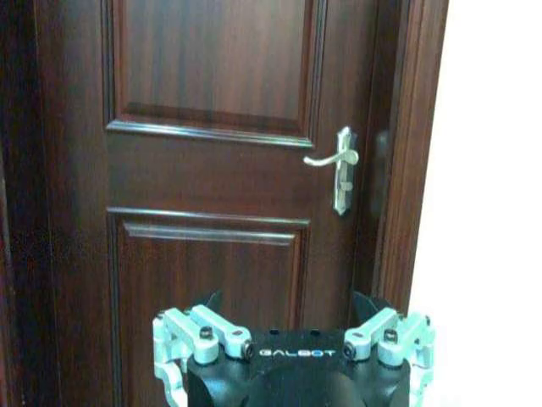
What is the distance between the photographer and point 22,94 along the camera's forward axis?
1.889 feet

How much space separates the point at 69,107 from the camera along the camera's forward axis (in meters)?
0.624

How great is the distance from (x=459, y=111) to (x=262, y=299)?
0.574m

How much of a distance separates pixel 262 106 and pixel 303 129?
10.6 centimetres

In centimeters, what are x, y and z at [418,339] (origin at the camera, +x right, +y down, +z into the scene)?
(7.9, 5.4, 15.0)

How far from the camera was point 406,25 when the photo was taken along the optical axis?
530mm

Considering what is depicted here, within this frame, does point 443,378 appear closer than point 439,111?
No

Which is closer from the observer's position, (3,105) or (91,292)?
(3,105)

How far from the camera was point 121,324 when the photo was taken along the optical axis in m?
0.716

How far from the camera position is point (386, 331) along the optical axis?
0.478ft

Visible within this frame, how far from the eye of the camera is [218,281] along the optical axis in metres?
0.712

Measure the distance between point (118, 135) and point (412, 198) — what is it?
2.177ft

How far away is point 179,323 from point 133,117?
1.964 ft

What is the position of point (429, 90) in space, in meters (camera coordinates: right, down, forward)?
(0.301, -0.170, 0.534)

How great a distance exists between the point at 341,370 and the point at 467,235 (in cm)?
67.1

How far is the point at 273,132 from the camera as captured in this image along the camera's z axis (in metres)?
0.667

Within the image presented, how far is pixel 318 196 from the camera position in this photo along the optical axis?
2.279 feet

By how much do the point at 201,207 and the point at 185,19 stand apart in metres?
0.322

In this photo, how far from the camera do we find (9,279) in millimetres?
583

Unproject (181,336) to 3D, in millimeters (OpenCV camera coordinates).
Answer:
(-50, 52, 147)
